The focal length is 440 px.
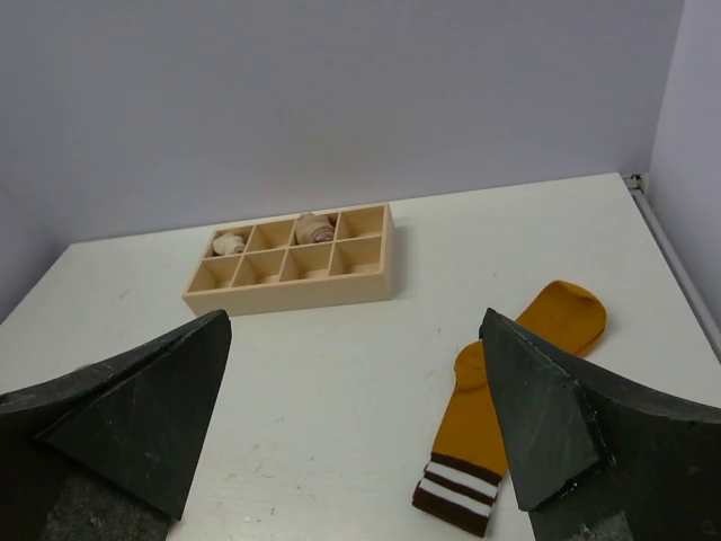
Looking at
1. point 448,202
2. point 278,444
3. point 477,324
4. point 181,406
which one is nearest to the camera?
point 181,406

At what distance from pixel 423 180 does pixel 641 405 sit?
704 millimetres

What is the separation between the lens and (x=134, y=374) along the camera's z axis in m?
0.093

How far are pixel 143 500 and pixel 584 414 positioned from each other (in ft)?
0.305

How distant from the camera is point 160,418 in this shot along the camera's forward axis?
0.103 m

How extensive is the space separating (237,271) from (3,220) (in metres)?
0.590

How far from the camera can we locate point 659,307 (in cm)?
51.2

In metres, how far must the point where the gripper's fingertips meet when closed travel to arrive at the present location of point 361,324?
0.457

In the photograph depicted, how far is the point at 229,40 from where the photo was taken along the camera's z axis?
619mm

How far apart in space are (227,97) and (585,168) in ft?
1.893

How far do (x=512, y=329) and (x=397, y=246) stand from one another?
1.884ft

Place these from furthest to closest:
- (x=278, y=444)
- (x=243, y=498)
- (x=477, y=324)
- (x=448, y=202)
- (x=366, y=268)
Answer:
(x=448, y=202) > (x=366, y=268) > (x=477, y=324) > (x=278, y=444) > (x=243, y=498)

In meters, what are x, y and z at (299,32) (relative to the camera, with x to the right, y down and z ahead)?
(-0.097, -0.323, 0.602)

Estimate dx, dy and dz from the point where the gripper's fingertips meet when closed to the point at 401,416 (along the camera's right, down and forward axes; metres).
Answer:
(0.041, 0.147, 0.344)

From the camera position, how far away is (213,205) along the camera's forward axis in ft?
2.769

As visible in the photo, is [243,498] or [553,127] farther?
[553,127]

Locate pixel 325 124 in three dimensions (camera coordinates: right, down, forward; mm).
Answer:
(-71, -227, 699)

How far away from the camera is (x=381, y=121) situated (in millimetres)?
685

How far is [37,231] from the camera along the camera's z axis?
948mm

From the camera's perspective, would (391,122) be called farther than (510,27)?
Yes

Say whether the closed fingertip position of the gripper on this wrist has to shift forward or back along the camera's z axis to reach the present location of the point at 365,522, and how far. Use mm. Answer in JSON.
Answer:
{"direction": "forward", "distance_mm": 276}

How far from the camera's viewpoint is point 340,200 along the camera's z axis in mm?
803

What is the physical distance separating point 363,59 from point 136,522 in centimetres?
63.3

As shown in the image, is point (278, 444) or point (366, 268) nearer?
point (278, 444)

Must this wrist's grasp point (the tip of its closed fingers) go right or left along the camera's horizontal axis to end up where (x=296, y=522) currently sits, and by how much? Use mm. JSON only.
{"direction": "left", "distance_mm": 68}

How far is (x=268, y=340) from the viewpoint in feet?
2.031

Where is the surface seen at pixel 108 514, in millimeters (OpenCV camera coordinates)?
(-50, 47, 84)
